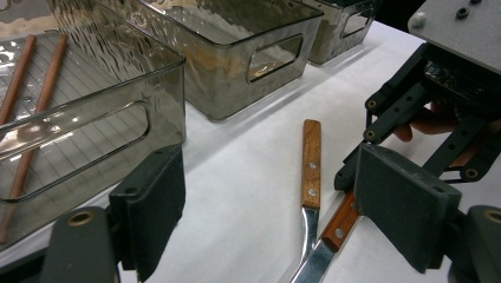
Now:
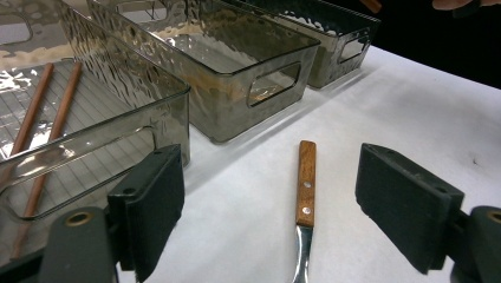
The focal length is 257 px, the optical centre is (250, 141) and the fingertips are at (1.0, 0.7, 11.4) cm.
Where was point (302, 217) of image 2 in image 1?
[308, 199]
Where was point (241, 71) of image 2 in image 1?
[240, 42]
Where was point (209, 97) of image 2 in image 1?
[206, 72]
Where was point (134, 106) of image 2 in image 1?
[124, 80]
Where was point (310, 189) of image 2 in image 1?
[316, 170]
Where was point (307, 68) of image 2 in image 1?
[309, 42]
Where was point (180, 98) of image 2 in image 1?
[174, 70]
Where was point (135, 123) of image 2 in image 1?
[125, 97]
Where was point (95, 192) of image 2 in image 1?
[85, 172]
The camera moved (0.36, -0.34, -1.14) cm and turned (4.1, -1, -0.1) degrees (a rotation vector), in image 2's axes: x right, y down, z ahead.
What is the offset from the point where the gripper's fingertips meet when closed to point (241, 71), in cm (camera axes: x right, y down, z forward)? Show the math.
In image 1: (240, 42)
Lens distortion: small
Corrected for the turn = (240, 42) rotated by (-4.1, 1, 0.1) degrees = (245, 63)
Shift in y = 63 - 71 = -8 px, too small to triangulate
Depth: about 21.1 cm
Right of the camera = (x - centre x) * depth / focal length = (241 - 250) * 21.1 / 257 = -0.7 cm
Down from the camera = (y - centre y) * depth / focal length = (71 - 141) * 21.1 / 257 = -5.7 cm
From the fingertips = (right, down, depth) - fingertips = (-0.7, -5.7, 21.1) - (1.0, 0.7, 11.4) = (-1.7, -6.4, 9.7) cm
Is that point where the fingertips would close? no
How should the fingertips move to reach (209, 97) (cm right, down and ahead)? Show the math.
In image 1: (206, 72)
Lens distortion: small
Corrected for the turn = (206, 72) rotated by (-4.1, 1, 0.1) degrees = (211, 91)
Shift in y = 91 - 97 = -6 px, too small to triangulate
Depth: about 22.4 cm
Right of the camera = (x - centre x) * depth / focal length = (209 - 250) * 22.4 / 257 = -3.6 cm
Down from the camera = (y - centre y) * depth / focal length = (97 - 141) * 22.4 / 257 = -3.8 cm
From the fingertips = (right, down, depth) - fingertips = (-3.6, -3.8, 22.4) - (1.0, 0.7, 11.4) = (-4.6, -4.5, 11.0) cm
Is that point where the fingertips would close? no
